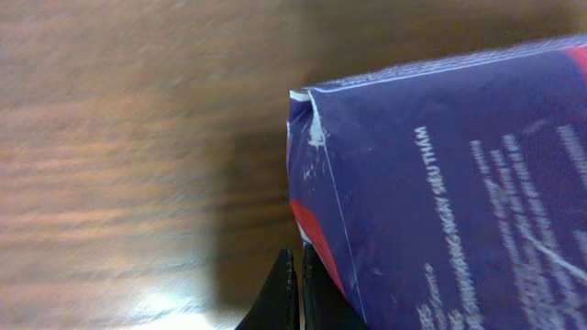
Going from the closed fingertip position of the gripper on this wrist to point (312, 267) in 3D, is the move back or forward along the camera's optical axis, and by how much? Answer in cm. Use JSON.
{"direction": "back", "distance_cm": 1.7}

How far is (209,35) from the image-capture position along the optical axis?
11.4 cm

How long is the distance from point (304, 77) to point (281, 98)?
1.2 centimetres

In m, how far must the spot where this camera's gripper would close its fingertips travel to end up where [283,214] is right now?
0.023

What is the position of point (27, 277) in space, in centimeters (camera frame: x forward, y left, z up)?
(10.4, 9.3, -4.0)

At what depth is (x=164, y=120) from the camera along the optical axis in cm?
11.1

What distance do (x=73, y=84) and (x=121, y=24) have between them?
0.029 meters

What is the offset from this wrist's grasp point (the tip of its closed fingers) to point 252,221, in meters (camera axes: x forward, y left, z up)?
(0.016, 0.014, 0.013)

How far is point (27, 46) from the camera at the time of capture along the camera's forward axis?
110mm

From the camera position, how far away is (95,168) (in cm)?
10.8

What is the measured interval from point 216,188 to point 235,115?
0.092ft

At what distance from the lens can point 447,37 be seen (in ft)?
0.397

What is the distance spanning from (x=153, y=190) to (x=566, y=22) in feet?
0.596

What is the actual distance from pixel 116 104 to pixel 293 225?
8.0 centimetres

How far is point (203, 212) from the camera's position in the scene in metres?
0.110

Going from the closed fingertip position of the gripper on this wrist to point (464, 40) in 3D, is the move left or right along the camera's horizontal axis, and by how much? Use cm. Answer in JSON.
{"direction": "right", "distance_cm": 7.2}

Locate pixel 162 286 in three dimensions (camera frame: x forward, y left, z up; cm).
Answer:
(10.7, 4.6, -4.4)

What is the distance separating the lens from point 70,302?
4.12 inches

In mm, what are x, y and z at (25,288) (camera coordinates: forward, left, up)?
(104, 94, -44)

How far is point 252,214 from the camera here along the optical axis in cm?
11.1

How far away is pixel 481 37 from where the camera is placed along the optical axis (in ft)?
0.400
